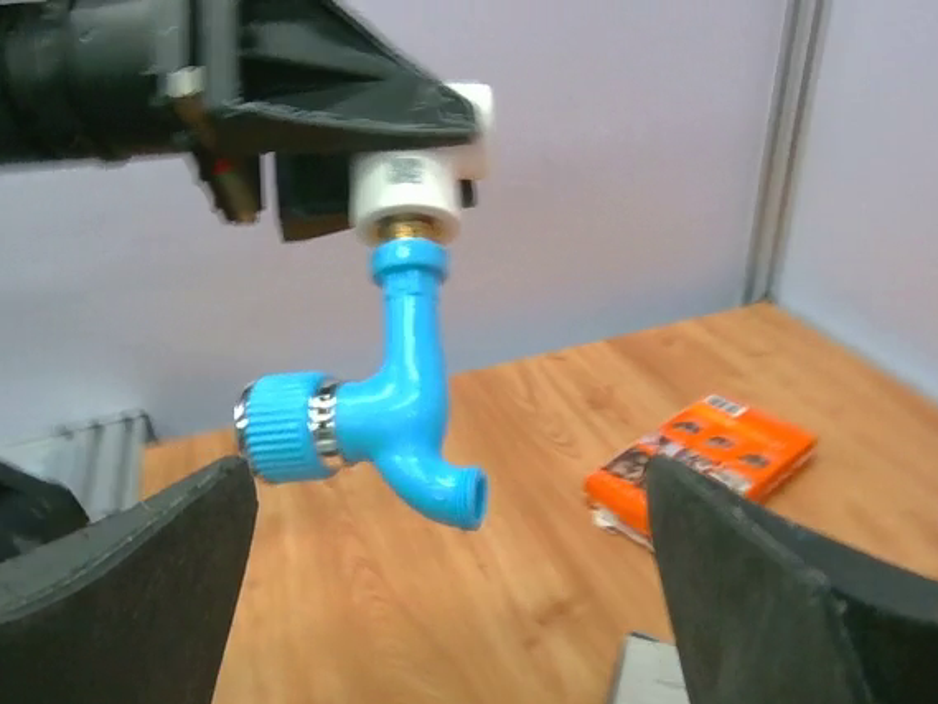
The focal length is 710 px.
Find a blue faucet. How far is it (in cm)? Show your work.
Location: (318, 424)
Edge pixels: (236, 418), (445, 381)
Size in the image = sqrt((445 - 236)**2 + (418 - 381)**2) = 212 px
Actual size ~ 6.9 cm
Distance from the camera = focal length * actual size / size in the image = 710 * 6.9 / 212 = 23.1 cm
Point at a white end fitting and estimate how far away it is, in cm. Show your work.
Location: (406, 182)
Edge pixels: (353, 163), (487, 163)
Size in the image = 487 - 353 = 134 px
Actual size ~ 4.8 cm
Distance from the camera = focal length * actual size / size in the image = 710 * 4.8 / 134 = 25.4 cm
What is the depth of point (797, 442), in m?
0.57
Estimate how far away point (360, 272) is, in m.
0.72
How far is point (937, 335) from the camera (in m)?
0.66
